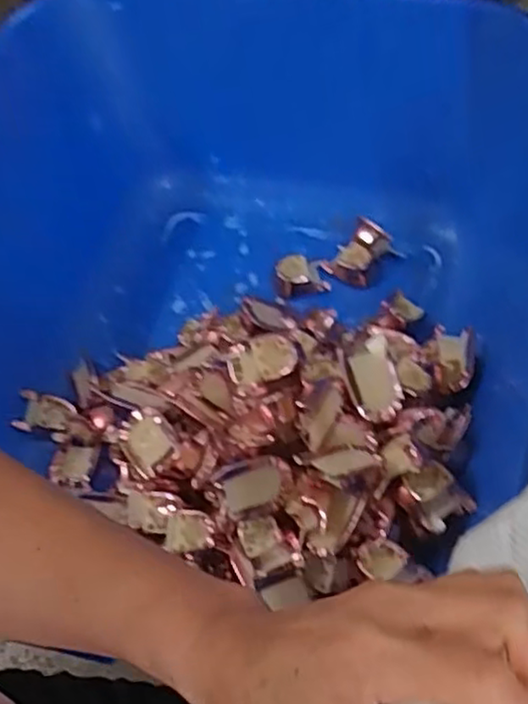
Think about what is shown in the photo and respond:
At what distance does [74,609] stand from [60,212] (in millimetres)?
549

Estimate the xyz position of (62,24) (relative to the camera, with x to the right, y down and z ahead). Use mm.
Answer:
(-171, -275, 776)

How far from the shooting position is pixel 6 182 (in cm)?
72.8

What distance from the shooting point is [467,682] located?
16.9 cm

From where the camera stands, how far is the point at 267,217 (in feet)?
2.597

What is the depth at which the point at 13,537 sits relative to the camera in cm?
26.6

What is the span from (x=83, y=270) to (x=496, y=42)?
0.436m

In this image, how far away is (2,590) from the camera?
259mm

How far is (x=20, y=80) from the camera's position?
748mm

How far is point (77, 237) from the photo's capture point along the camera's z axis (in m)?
0.750

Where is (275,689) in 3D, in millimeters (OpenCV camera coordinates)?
(3, 107, 197)

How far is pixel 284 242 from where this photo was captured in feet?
2.535

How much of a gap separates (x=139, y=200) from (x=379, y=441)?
43.0 cm

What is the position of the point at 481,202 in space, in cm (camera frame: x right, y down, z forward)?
(24.1, -14.9, 77.3)

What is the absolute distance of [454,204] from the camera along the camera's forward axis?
78.5 centimetres
